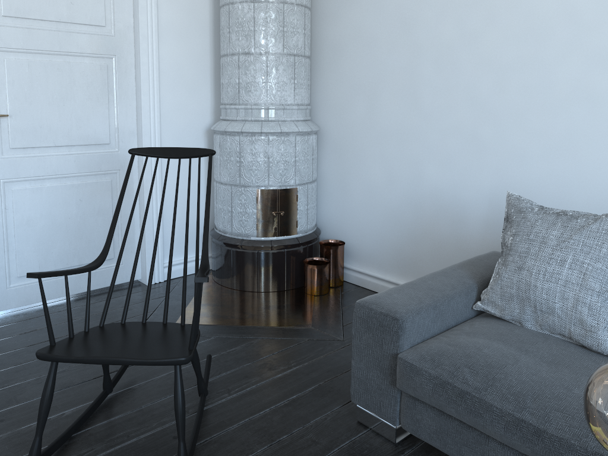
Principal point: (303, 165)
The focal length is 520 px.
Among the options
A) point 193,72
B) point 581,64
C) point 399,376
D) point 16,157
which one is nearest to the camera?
point 399,376

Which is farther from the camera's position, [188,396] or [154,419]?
[188,396]

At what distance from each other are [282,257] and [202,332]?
0.77 m

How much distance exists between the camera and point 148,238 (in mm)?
3424

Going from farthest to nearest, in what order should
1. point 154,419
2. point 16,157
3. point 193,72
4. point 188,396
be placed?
point 193,72
point 16,157
point 188,396
point 154,419

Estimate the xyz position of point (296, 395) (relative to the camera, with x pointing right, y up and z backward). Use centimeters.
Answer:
(-3, -96, -217)

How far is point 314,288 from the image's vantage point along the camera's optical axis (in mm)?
3286

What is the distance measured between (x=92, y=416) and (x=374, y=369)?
1.10 m

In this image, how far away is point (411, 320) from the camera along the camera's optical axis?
183 centimetres

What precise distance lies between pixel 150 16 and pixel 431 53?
5.73 ft

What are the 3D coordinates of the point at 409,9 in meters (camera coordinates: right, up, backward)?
(0.61, 0.91, -3.04)

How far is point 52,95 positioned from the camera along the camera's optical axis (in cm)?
303

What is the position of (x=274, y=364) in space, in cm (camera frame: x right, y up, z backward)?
(-14, -92, -243)

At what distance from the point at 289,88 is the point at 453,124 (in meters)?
1.05

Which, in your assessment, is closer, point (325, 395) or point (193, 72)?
point (325, 395)

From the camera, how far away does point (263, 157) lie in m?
3.26

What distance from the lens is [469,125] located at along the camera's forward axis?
281 centimetres

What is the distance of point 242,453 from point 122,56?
7.93 feet

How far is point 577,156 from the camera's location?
241 centimetres

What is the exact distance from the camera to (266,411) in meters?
2.07

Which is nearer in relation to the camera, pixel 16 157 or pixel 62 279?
pixel 16 157

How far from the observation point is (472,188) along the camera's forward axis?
2824 millimetres

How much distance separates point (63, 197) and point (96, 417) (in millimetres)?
1497
